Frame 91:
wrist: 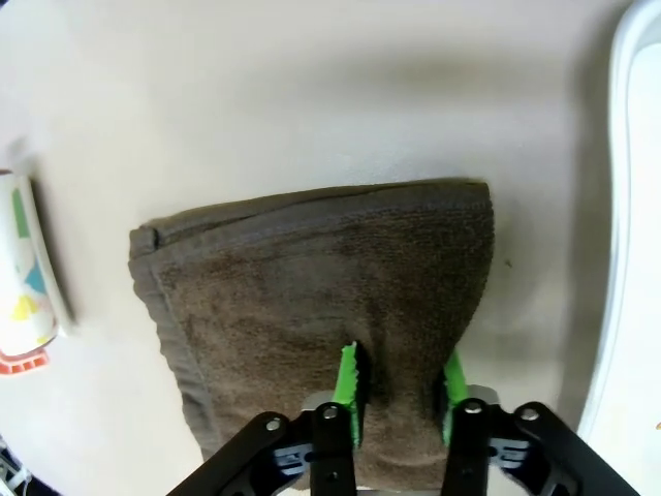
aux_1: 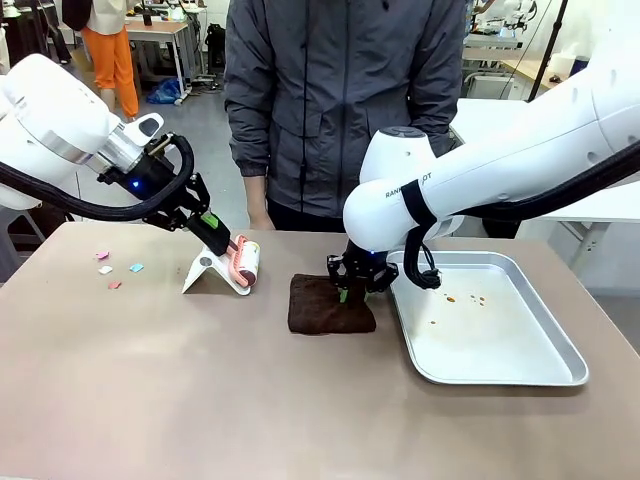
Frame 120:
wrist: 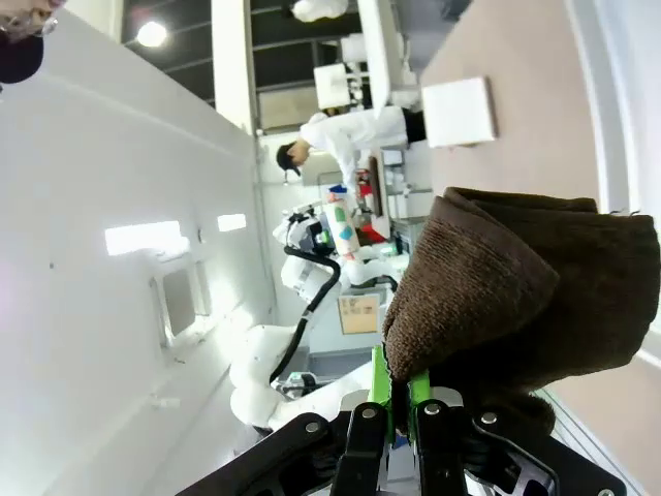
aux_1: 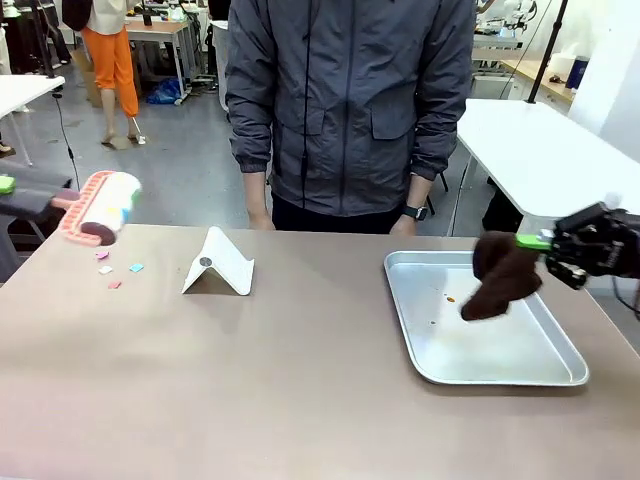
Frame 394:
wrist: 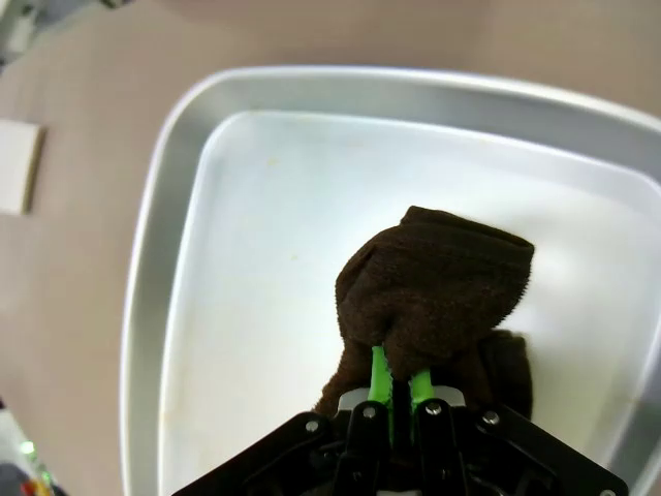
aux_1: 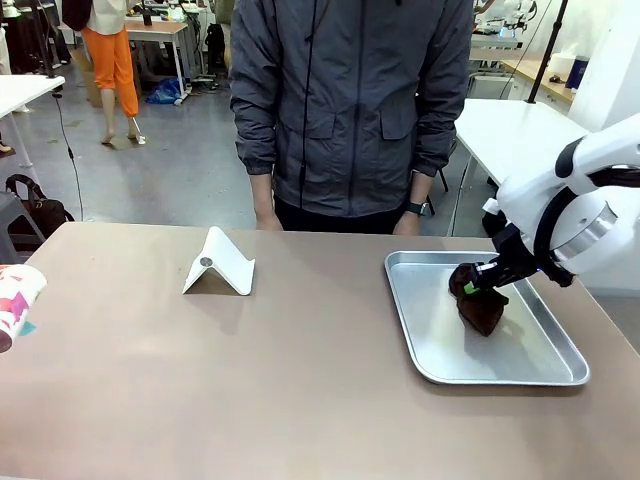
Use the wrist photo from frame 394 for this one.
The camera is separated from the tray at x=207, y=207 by 217 mm.
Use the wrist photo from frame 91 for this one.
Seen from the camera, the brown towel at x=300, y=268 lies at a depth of 141 mm.
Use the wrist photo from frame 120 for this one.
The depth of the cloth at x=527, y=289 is 105 mm.
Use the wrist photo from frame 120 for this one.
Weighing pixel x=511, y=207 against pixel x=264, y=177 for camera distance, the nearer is pixel x=511, y=207.
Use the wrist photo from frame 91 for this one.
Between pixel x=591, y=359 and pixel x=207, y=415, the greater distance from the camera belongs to pixel x=207, y=415.
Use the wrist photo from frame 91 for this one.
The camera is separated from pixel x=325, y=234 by 134 mm.
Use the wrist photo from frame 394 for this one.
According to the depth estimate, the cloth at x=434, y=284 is 125 mm from the camera.
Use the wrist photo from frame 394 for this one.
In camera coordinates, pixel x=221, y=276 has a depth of 211 mm.
